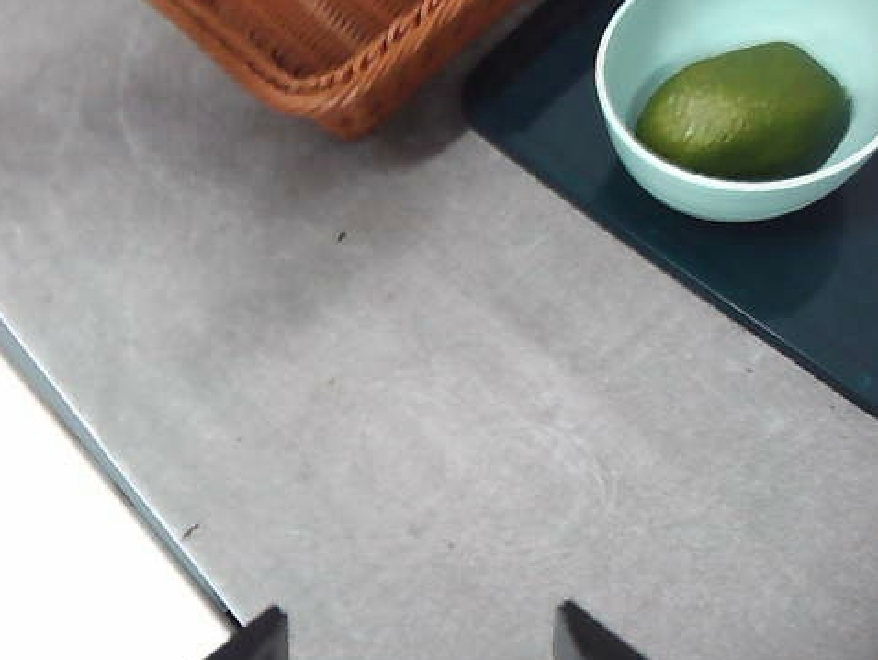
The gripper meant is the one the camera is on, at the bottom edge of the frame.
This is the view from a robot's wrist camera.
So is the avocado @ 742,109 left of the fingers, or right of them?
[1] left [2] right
[2] right
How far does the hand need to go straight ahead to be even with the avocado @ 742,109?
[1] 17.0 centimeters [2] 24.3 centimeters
[2] 24.3 centimeters
